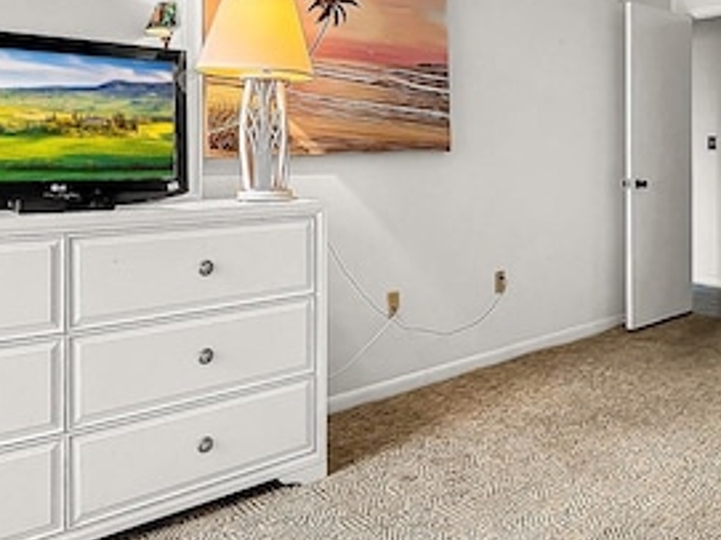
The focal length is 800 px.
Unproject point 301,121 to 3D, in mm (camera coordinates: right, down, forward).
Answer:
(-230, -635, 3367)

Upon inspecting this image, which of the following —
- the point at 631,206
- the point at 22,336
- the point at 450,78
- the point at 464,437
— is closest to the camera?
the point at 22,336

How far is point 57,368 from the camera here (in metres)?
2.41

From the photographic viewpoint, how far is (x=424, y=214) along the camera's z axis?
3867 mm

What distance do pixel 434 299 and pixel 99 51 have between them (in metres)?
1.96

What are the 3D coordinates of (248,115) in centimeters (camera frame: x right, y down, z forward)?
(-39, -58, 297)

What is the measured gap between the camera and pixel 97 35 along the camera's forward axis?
274 cm

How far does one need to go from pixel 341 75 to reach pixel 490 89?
3.24ft

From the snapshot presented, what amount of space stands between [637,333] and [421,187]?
1.83 m

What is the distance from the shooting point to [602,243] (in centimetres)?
480

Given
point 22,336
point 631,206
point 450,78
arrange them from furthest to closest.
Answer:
point 631,206 → point 450,78 → point 22,336

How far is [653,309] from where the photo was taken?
4910 millimetres

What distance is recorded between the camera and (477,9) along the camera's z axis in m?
3.96

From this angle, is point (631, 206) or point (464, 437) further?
point (631, 206)

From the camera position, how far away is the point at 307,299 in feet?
9.44

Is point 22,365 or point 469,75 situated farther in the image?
point 469,75

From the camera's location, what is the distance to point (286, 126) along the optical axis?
3041mm

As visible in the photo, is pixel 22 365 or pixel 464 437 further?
pixel 464 437

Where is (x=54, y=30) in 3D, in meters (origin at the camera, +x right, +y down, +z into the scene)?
(-0.97, -0.79, 2.67)

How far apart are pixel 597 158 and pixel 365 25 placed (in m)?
1.88

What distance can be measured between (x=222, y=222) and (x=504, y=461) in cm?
133

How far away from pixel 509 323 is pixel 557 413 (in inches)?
36.8

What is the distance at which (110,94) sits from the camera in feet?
8.89
